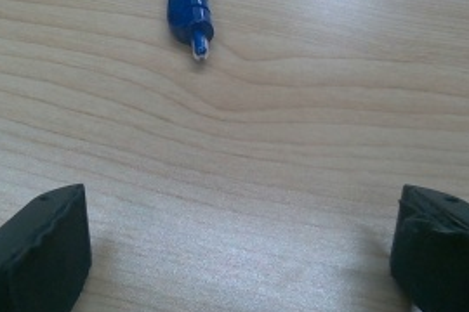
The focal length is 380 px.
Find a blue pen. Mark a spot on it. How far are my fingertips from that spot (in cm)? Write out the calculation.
Where the fingertips would meet: at (237, 205), depth ≈ 11.2 cm
Blue pen: at (188, 13), depth ≈ 13.7 cm
Forward = object depth - fingertip depth = 13.7 - 11.2 = 2.5 cm
Right of the fingertips ≈ -1.6 cm
Down from the fingertips ≈ -6.9 cm
Straight-line distance = √(forward² + right² + down²) = √(2.5² + (-1.6)² + (-6.9)²) = 7.5 cm
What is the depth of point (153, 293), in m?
0.10
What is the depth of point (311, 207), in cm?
11.0
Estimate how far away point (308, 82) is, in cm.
13.3
